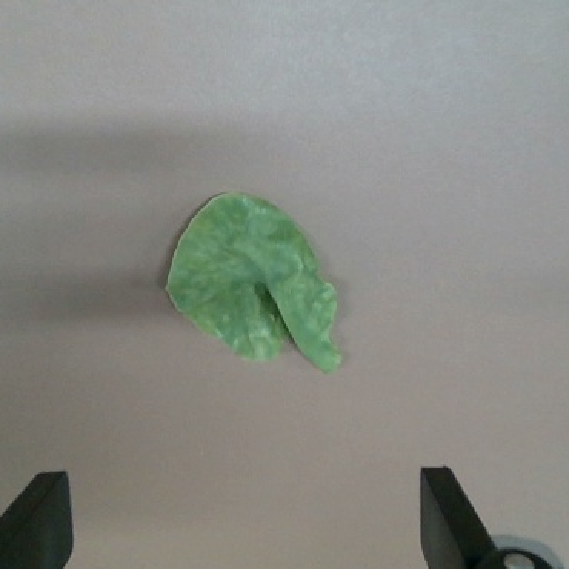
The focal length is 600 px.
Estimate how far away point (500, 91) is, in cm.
37.5
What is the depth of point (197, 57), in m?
0.358
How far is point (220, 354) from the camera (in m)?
0.417
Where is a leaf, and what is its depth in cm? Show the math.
Position in the image: (243, 280)
Edge pixels: (185, 232), (330, 330)
Span in the image = √((330 − 185)² + (330 − 232)²) = 175 px
Actual span ≈ 11.8 cm
Distance = focal length × actual span / span in the image = 600 × 11.8 / 175 = 40.5 cm
